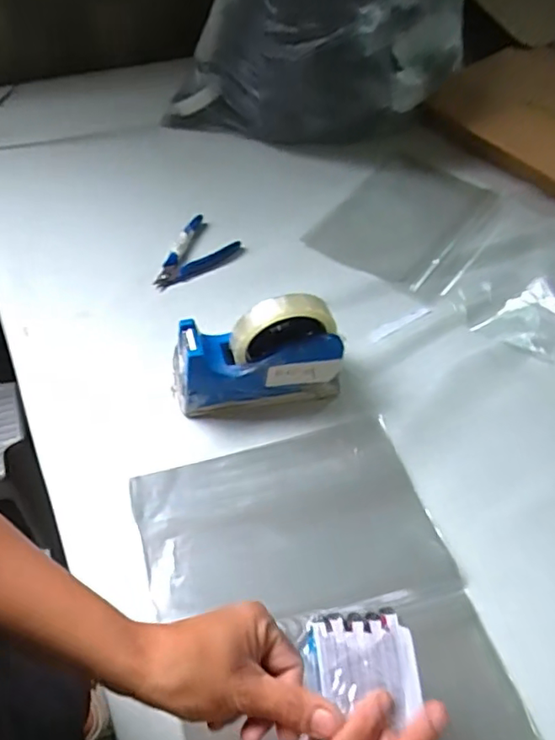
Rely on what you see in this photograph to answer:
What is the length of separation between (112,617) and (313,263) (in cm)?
48.8

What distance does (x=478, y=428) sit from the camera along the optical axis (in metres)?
0.585

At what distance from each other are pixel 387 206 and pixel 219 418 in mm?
386

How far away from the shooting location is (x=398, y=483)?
1.685 feet

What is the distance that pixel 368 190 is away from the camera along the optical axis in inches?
30.90

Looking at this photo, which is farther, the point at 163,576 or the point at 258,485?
the point at 258,485

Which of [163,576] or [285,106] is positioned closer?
[163,576]

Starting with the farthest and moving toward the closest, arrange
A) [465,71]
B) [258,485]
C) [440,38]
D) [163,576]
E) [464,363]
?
[465,71], [440,38], [464,363], [258,485], [163,576]

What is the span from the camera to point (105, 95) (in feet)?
2.680

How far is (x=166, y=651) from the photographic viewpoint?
0.293 metres

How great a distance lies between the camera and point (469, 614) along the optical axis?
18.13 inches

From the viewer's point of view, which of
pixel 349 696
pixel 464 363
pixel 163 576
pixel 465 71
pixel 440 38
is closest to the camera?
pixel 349 696

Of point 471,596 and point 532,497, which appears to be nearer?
point 471,596

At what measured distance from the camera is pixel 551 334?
0.652m

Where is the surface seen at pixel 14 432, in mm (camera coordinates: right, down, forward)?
(-466, 111, 960)

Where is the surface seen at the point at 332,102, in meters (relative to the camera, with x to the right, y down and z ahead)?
(0.067, -0.333, 0.739)

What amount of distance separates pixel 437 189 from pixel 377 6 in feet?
0.738

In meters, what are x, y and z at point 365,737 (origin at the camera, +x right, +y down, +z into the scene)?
(0.046, 0.189, 0.279)

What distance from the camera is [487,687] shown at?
1.406 ft

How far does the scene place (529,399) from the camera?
1.996 feet

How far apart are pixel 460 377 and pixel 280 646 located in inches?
15.19

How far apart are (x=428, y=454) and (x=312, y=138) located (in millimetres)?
469

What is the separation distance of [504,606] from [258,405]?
11.16 inches
